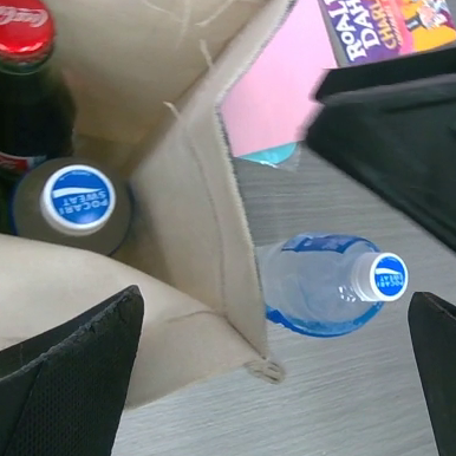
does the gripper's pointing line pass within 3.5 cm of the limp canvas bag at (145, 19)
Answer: No
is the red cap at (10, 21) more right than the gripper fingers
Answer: No
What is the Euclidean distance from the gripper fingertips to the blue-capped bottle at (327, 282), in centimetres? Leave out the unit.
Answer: 16.1
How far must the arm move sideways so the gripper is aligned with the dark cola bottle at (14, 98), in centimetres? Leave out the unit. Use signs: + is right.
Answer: -12.0
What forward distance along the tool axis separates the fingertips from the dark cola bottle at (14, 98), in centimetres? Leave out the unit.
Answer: 10.0
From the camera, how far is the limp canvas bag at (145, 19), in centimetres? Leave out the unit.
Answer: 19.3
